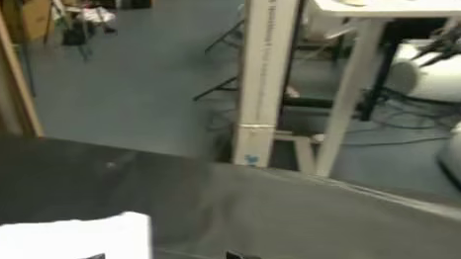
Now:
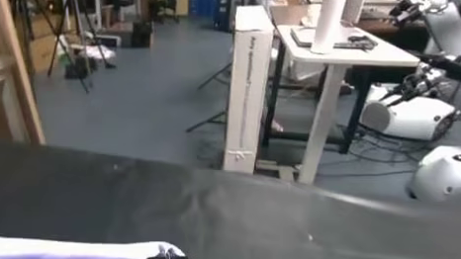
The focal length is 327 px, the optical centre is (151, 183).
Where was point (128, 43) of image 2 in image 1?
[128, 3]
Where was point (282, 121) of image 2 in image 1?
[297, 86]
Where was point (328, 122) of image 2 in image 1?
[358, 88]
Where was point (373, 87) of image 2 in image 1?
[401, 44]
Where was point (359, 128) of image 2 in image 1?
[383, 91]
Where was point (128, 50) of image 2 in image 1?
[128, 12]
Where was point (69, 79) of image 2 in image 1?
[67, 46]
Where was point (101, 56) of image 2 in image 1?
[100, 20]
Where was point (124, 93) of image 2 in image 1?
[125, 59]
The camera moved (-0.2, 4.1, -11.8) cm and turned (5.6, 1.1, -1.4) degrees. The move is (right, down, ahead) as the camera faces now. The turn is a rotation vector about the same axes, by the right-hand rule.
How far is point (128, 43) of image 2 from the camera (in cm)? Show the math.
Same point in image 1: (128, 3)
Lens distortion: small
Corrected for the turn = (128, 3) rotated by (-5.6, -1.1, 1.4) degrees = (127, 42)
Parallax in x = 127 - 128 = -1 px, too small to triangulate
Depth by eye ≈ 502.3 cm
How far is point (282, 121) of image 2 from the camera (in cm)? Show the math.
Same point in image 1: (297, 86)
Lens distortion: small
Corrected for the turn = (297, 86) rotated by (-5.6, -1.1, 1.4) degrees = (288, 124)
Parallax in x = 288 - 282 = 6 px, too small to triangulate
Depth by eye ≈ 258.5 cm
